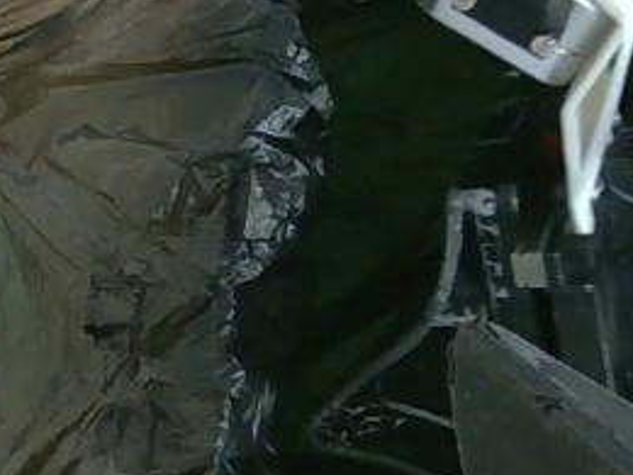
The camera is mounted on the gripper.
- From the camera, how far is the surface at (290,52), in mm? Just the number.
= 220
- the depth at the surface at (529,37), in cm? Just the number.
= 23.8
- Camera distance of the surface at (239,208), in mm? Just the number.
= 216
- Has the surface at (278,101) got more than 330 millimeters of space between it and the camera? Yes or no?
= no
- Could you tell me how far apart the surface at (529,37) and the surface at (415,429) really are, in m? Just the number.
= 0.122
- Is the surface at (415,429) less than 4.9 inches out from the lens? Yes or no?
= no
